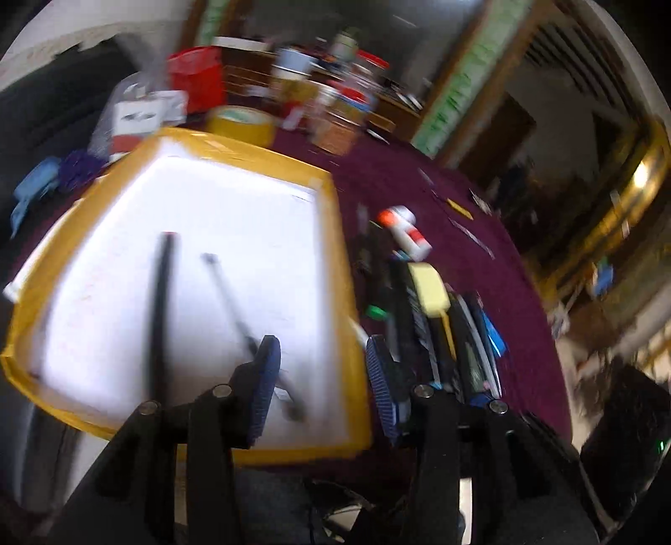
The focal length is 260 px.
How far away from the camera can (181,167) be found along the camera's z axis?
25.8 cm

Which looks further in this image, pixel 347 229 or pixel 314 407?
pixel 347 229

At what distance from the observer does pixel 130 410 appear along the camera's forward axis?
10.7 centimetres

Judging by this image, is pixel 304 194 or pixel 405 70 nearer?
pixel 304 194

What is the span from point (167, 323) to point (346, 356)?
0.421 ft

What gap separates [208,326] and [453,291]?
326 mm

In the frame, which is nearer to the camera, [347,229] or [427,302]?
[427,302]

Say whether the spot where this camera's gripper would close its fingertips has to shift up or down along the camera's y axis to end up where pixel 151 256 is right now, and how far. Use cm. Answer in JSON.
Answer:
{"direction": "up", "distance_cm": 5.0}

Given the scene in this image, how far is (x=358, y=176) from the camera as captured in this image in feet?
1.480

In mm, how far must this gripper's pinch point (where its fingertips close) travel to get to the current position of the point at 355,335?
51

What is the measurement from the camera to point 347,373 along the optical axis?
163 mm

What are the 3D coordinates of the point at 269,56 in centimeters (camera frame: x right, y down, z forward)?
(-27.5, -113.5, 95.8)

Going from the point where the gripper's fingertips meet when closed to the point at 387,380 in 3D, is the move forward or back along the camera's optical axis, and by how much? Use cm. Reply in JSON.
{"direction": "back", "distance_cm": 4.6}

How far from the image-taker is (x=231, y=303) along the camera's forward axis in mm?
190

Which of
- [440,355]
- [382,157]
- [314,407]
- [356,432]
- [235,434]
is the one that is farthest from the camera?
[382,157]

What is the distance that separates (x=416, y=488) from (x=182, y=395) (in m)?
0.143

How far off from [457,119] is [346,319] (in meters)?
1.622

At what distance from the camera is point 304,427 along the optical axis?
0.151m

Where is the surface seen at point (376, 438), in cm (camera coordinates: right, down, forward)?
(4.3, 13.1, 17.5)

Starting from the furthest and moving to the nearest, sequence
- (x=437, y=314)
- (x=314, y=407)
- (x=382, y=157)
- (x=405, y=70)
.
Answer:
(x=405, y=70)
(x=382, y=157)
(x=437, y=314)
(x=314, y=407)

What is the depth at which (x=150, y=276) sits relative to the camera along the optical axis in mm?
167

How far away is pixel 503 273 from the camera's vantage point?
1.585 feet

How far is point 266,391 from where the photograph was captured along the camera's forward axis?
86 mm

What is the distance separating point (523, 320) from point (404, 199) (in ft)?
1.151

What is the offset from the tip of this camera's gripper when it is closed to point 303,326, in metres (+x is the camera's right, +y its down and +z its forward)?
(-0.015, 0.006, 0.075)

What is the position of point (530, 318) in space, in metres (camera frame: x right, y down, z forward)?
(0.449, 0.094, 0.419)

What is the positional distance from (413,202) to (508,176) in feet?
10.914
